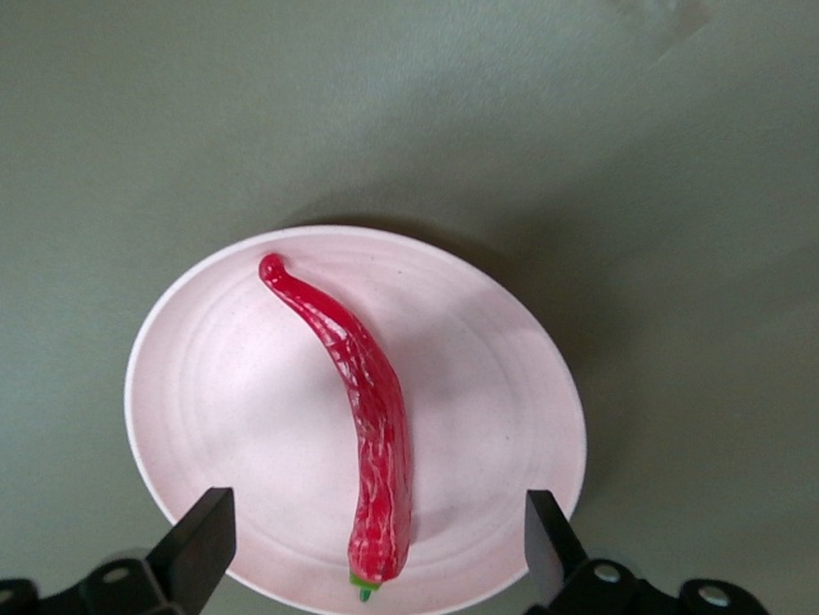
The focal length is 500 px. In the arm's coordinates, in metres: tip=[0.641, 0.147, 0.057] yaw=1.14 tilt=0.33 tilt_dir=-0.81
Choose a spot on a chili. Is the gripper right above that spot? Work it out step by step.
Chili: at (381, 427)
Spot straight below the gripper: (403, 412)
Offset right in the picture ≈ -0.009 m
Offset up in the picture ≈ -0.003 m
Picture right, in the arm's axes = (cos(yaw), sin(yaw)) = (cos(1.14), sin(1.14)) = (0.418, 0.909)
Picture up, in the arm's axes = (-sin(yaw), cos(yaw)) = (-0.909, 0.418)
Move = offset right · picture right + offset up · picture up = -0.009 · (0.418, 0.909) + (-0.003) · (-0.909, 0.418) = (-0.001, -0.009) m
Target = tip + move = (0.641, 0.147) + (-0.001, -0.009) = (0.640, 0.138) m
Length of the move = √((-0.001)² + (-0.009)²) = 0.009 m
Lined up (within 0.02 m)? 0.009 < 0.02, so yes
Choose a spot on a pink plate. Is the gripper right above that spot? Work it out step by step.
Pink plate: at (229, 385)
Spot straight below the gripper: (403, 412)
Offset right in the picture ≈ -0.082 m
Offset up in the picture ≈ 0.005 m
Picture right, in the arm's axes = (cos(yaw), sin(yaw)) = (cos(1.14), sin(1.14)) = (0.418, 0.909)
Picture up, in the arm's axes = (-sin(yaw), cos(yaw)) = (-0.909, 0.418)
Move = offset right · picture right + offset up · picture up = -0.082 · (0.418, 0.909) + 0.005 · (-0.909, 0.418) = (-0.039, -0.072) m
Target = tip + move = (0.641, 0.147) + (-0.039, -0.072) = (0.602, 0.075) m
Length of the move = √((-0.039)² + (-0.072)²) = 0.082 m
Lined up (within 0.02 m)? 0.082 ≥ 0.02, so no
